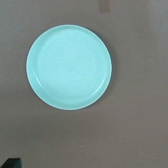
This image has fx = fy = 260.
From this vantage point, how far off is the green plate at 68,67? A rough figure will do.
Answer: 58 cm
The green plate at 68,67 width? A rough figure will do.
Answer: 19 cm
